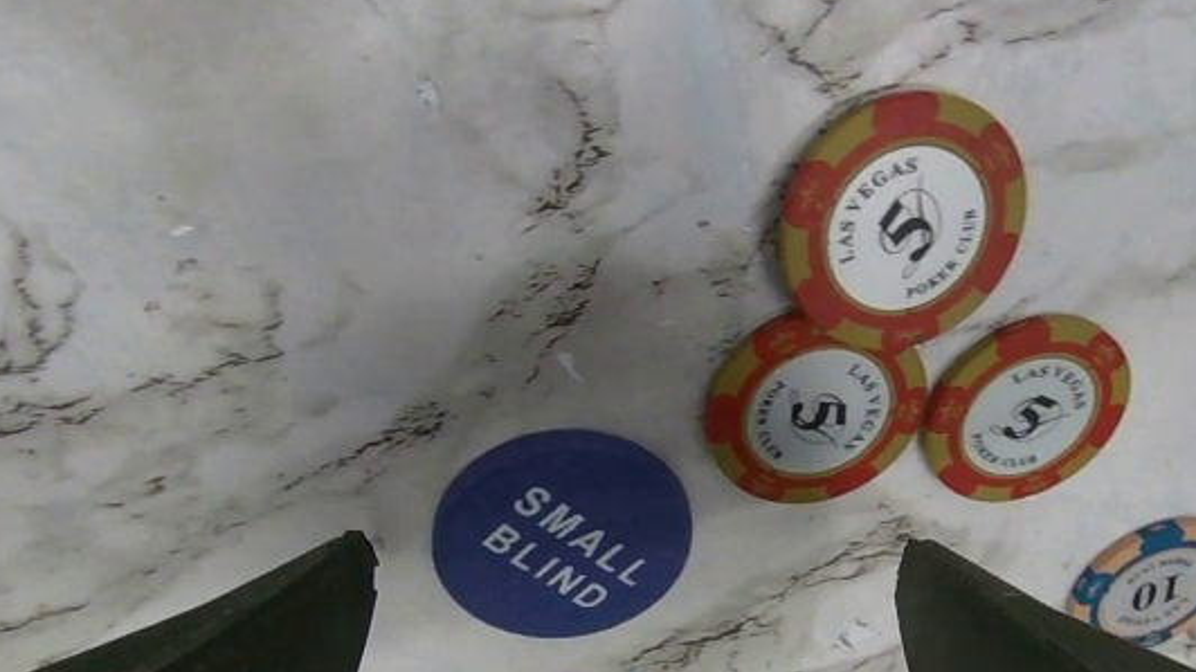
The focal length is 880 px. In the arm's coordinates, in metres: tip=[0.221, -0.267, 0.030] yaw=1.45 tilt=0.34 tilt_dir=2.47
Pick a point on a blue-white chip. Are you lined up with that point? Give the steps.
Blue-white chip: pixel (1167, 574)
Where the gripper would land: (622, 513)
Gap right in the picture: about 0.123 m
Gap up in the picture: about -0.035 m
Picture right, in the arm's axes = (cos(yaw), sin(yaw)) = (cos(1.45), sin(1.45)) = (0.121, 0.993)
Picture up, in the arm's axes = (-sin(yaw), cos(yaw)) = (-0.993, 0.121)
Move = gap right * picture right + gap up * picture up = 0.123 * (0.121, 0.993) + (-0.035) * (-0.993, 0.121) = (0.050, 0.118) m
Target = tip + move = (0.221, -0.267) + (0.050, 0.118) = (0.271, -0.149) m
Length of the move = sqrt(0.050^2 + 0.118^2) = 0.128 m
Lined up (within 0.02 m)? 0.128 >= 0.02, so no
